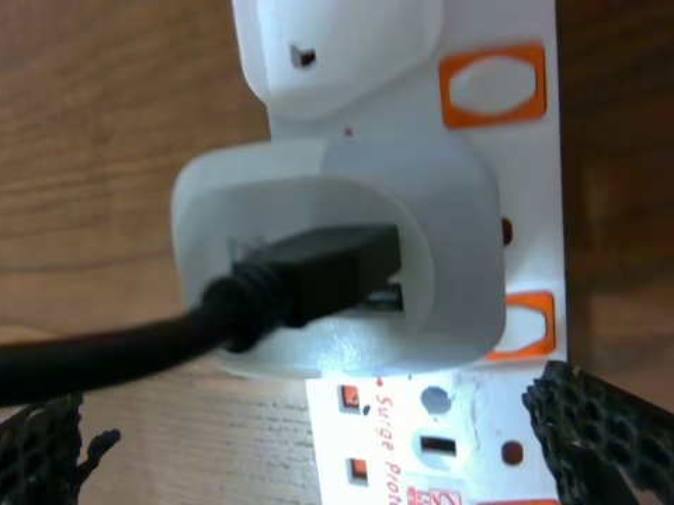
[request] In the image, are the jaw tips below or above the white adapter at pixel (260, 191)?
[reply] below
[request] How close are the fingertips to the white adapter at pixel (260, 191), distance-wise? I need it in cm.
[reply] 4.7
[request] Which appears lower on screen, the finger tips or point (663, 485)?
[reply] point (663, 485)
